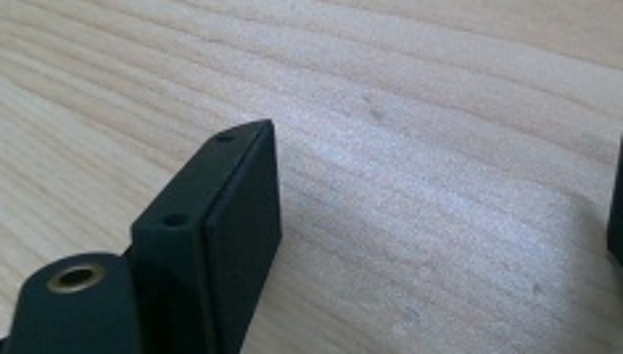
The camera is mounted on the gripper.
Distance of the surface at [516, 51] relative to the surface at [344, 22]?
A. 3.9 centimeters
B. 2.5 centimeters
A.
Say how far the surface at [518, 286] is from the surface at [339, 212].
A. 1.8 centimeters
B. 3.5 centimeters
B.
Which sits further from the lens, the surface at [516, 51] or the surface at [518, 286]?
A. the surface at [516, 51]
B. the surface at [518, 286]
A.
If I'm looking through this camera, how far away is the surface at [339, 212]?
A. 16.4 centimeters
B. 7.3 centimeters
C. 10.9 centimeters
C.
